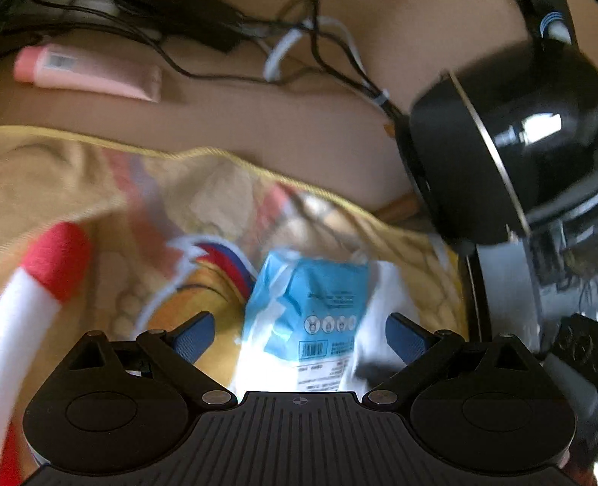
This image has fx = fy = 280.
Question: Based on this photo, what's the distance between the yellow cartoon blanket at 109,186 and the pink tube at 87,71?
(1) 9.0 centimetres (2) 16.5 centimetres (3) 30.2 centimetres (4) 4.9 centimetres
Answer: 1

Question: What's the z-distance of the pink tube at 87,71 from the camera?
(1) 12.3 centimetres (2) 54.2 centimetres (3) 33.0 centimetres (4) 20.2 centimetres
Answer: 1

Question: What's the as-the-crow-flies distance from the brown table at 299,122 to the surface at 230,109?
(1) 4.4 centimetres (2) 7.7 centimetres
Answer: 2

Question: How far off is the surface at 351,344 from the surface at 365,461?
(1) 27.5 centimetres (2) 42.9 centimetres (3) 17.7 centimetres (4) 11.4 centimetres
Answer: 4

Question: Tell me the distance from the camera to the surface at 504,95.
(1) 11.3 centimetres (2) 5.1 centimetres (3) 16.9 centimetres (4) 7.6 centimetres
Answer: 3

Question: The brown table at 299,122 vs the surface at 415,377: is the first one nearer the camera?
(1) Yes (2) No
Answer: 2

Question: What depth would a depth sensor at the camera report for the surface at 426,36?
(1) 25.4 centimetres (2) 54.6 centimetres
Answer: 1

